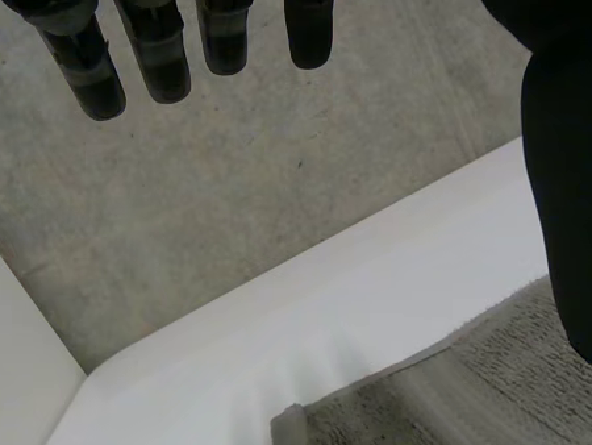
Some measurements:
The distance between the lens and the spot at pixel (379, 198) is 26.1 in.
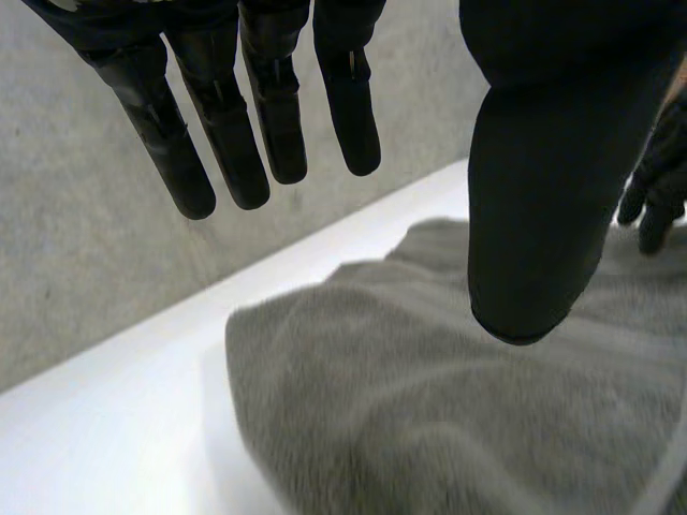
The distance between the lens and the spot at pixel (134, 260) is 26.0 in.
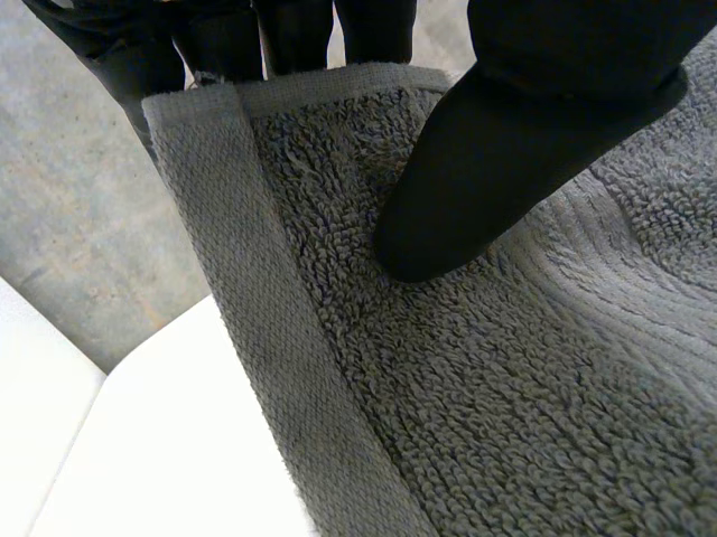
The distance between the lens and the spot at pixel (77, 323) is 20.5 in.
